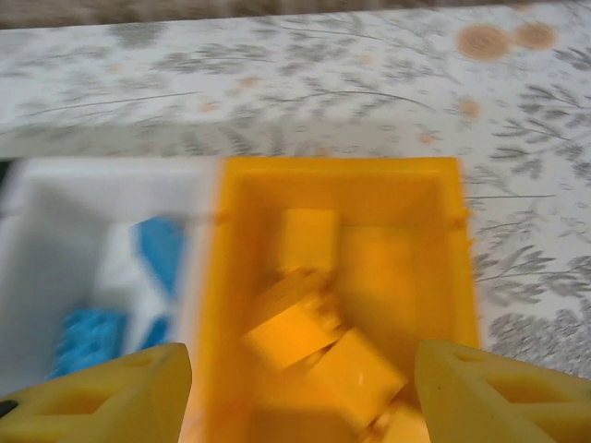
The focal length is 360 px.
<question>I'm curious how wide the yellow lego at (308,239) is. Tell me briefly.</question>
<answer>Around 3.4 cm, I'd say.</answer>
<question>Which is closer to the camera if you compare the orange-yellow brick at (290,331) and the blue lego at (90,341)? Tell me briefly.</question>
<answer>Going with the orange-yellow brick.</answer>
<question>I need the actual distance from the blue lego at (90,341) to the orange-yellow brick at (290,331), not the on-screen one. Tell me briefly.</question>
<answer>I'd say 12.9 cm.</answer>
